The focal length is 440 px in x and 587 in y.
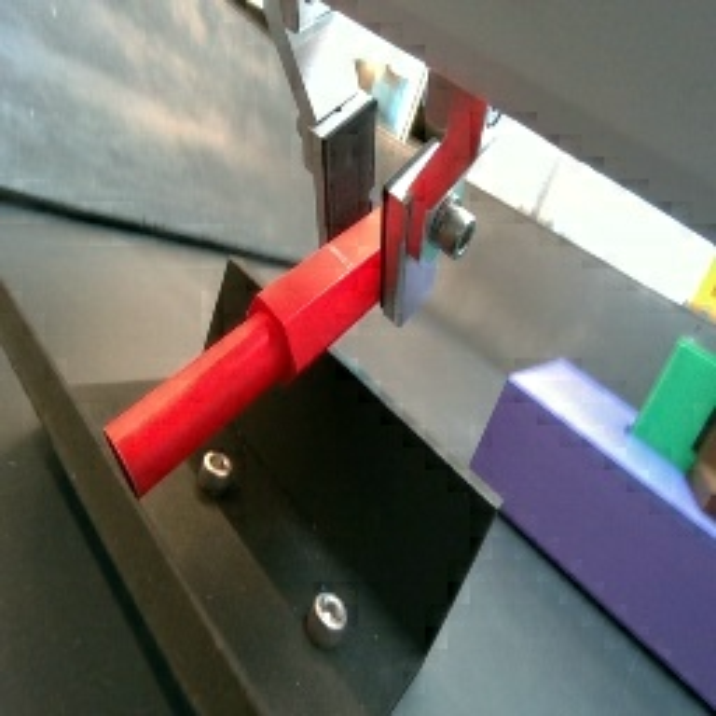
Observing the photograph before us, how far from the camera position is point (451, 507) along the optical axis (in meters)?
0.123

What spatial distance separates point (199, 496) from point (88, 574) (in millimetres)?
34

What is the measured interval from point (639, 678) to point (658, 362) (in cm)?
35.0

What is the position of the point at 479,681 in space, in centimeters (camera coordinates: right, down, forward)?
(4.2, 7.9, 14.1)

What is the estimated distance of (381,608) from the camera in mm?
134

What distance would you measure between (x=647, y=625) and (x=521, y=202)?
464 mm

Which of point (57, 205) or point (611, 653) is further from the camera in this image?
point (57, 205)

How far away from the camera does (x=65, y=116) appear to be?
265 mm

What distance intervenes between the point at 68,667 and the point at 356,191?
0.408ft

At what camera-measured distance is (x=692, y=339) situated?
446 mm

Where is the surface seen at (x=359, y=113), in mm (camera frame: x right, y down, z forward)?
(3, -56, 133)

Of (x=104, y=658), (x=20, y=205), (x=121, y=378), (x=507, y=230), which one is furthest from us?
(x=507, y=230)

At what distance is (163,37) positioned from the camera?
0.347 metres

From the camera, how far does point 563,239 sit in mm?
512

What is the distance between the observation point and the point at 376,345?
0.373 meters

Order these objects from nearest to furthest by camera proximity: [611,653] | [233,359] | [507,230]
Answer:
[233,359]
[611,653]
[507,230]

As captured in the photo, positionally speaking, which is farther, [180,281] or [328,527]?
[180,281]

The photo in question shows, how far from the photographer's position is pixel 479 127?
10.2 cm

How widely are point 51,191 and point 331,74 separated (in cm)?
20.6

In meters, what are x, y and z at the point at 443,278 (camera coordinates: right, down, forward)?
(0.121, -0.077, 0.566)

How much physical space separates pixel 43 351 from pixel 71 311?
11.1cm

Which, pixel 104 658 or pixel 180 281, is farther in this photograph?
pixel 180 281

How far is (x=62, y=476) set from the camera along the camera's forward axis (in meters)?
0.122
